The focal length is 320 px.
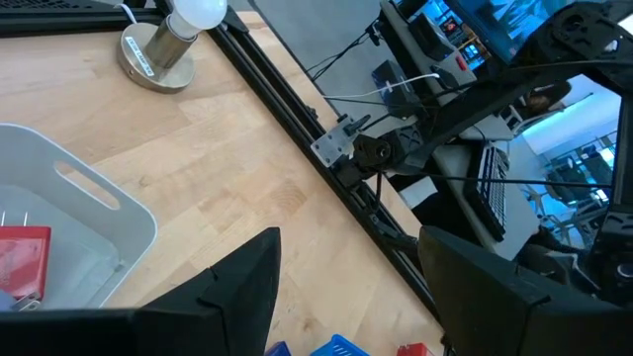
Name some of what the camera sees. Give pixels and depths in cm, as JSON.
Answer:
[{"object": "bin", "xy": [89, 214], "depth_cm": 28.5}]

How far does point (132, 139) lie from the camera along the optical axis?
0.37 metres

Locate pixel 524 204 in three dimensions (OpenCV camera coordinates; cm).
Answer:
(73.8, 8.2, 114.0)

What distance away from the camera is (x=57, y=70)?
35.3 centimetres

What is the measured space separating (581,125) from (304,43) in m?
4.06

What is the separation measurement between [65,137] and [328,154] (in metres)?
0.38

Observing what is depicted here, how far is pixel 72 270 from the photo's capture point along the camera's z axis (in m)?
0.28

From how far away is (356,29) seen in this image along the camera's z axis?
3617mm

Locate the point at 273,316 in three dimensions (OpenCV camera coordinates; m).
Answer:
(-0.055, 0.165, 0.389)

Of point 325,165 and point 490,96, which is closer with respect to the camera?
point 490,96

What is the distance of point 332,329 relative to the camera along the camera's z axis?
0.44 metres

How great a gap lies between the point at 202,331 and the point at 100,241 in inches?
12.36

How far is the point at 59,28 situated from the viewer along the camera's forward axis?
1.207 feet

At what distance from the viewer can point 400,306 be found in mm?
555

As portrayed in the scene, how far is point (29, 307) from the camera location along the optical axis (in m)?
0.23

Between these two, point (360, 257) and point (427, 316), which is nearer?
point (360, 257)

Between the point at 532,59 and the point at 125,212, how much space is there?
1.519 feet

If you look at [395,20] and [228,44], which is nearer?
[228,44]
